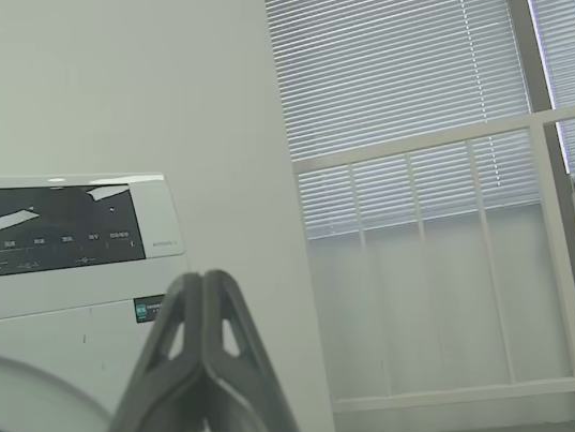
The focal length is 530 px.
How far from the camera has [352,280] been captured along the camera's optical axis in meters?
1.98

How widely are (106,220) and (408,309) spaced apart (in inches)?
63.51

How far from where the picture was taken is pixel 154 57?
3.749ft

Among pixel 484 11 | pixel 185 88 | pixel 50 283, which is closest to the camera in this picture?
pixel 50 283

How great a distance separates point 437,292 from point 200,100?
3.828 ft

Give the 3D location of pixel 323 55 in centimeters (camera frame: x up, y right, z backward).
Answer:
(57.6, 12.2, -195.6)

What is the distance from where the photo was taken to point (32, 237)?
1.511 feet

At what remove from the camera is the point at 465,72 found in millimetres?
1887

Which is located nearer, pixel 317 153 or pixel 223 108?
pixel 223 108

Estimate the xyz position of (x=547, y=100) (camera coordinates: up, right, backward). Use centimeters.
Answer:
(37.7, 84.6, -184.4)

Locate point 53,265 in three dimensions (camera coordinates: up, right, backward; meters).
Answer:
(-0.045, -0.218, -0.464)

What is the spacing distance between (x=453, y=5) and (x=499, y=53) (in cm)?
22.3

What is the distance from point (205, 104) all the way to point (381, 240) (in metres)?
0.97

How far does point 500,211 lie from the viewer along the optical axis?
1898mm

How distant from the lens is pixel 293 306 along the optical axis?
4.356 ft

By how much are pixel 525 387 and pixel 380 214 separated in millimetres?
779

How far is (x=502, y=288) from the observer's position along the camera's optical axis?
75.21 inches

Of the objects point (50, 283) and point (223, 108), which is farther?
point (223, 108)

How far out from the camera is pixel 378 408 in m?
1.95

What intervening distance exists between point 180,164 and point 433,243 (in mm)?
1105

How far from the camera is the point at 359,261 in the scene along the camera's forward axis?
6.472 ft

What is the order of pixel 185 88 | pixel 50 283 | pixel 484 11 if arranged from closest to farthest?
pixel 50 283
pixel 185 88
pixel 484 11

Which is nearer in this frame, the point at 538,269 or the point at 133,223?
the point at 133,223
